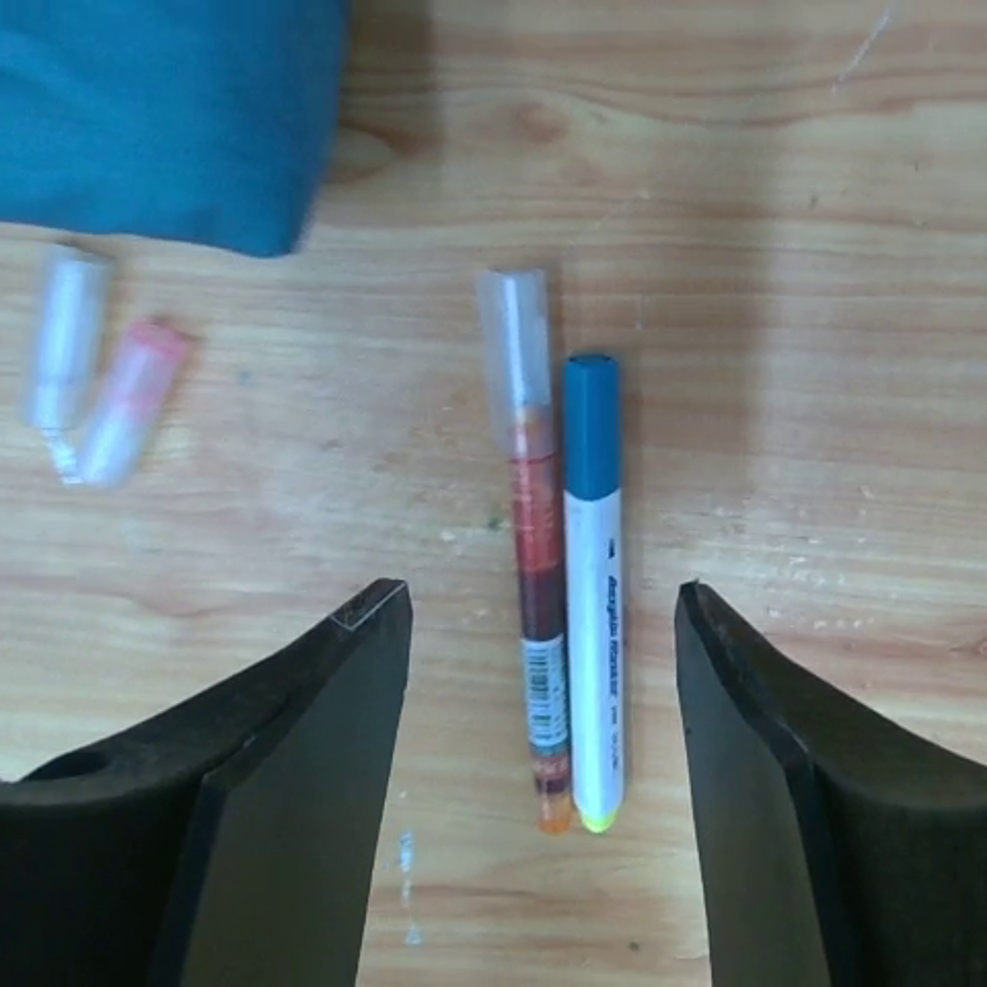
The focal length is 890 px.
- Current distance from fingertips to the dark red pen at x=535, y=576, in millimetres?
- Approximately 57 millimetres
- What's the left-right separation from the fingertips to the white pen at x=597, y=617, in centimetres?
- Right by 1.0 centimetres
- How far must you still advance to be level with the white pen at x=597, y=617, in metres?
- Approximately 0.028 metres
